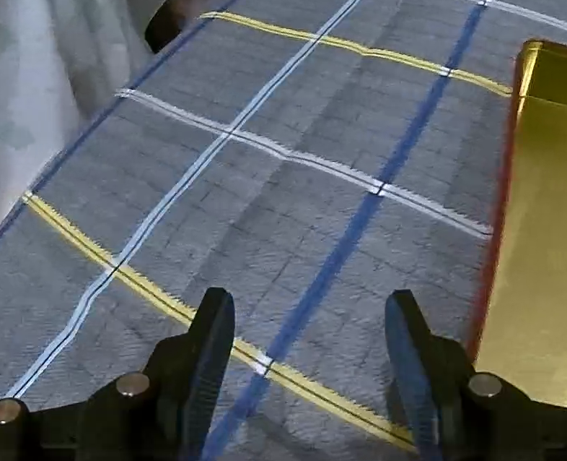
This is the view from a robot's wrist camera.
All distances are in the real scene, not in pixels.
- distance from the spot at x=381, y=223 to the spot at x=357, y=459: 11.6 centimetres
- the spot at x=381, y=223 z-depth: 22.2 centimetres
- the spot at x=561, y=33 depth value: 27.4 centimetres
- range the spot at x=561, y=33 to the spot at x=236, y=131: 26.6 centimetres
- the spot at x=329, y=197 range from camera: 23.6 centimetres
- nearer to lens (the spot at x=442, y=357 / the spot at x=133, y=211): the spot at x=442, y=357
